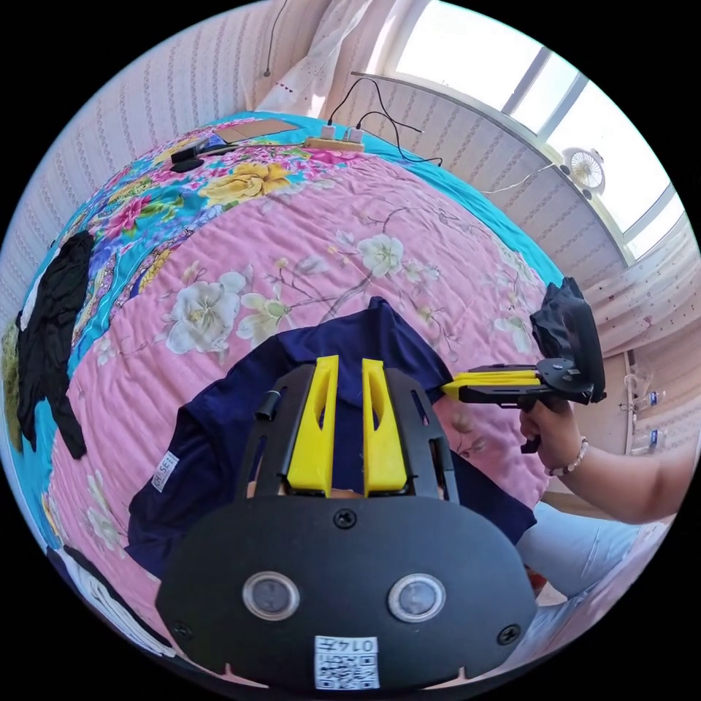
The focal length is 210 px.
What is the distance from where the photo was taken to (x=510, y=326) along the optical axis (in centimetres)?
36.2

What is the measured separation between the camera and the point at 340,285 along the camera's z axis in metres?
0.293

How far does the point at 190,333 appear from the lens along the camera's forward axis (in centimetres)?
22.4

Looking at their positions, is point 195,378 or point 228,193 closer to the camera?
point 195,378

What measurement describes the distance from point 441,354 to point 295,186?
480mm

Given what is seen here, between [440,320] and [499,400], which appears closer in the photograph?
[499,400]

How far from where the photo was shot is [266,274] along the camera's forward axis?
270 mm

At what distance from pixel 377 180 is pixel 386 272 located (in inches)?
13.85

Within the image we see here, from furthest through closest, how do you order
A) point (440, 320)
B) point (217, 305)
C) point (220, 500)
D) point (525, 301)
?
point (525, 301) > point (440, 320) > point (217, 305) > point (220, 500)

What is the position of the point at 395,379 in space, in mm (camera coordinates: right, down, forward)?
(21, 11, 103)

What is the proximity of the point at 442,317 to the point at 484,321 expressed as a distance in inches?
4.20

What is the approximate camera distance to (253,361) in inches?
8.88

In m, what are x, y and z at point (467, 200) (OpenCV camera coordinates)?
(0.386, -0.529, 0.507)

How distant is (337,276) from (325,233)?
4.03 inches

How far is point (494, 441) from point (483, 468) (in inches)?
1.85

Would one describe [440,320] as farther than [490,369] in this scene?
Yes

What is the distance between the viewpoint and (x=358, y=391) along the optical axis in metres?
0.244

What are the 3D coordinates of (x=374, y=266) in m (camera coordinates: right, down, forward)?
(0.036, -0.151, 0.320)

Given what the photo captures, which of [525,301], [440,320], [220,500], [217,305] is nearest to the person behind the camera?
[220,500]

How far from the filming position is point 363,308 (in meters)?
0.292

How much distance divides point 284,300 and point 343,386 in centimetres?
14.0

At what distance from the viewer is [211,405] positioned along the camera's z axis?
20.0 centimetres

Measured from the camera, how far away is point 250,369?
0.223 meters
